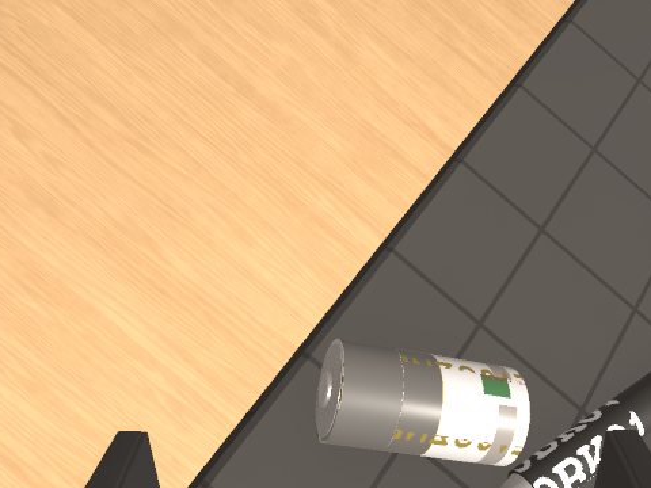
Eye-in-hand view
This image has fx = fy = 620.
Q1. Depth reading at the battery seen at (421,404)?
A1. 148 mm

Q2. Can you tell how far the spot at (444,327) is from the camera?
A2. 184 mm

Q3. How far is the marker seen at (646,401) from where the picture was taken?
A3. 178 mm

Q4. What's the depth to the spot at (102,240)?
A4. 873 mm

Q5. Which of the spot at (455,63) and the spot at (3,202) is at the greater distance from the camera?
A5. The spot at (455,63)

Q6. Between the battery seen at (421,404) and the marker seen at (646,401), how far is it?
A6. 78 mm

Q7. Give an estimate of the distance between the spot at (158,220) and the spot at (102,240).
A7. 79 mm

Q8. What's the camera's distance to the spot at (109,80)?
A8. 944 mm

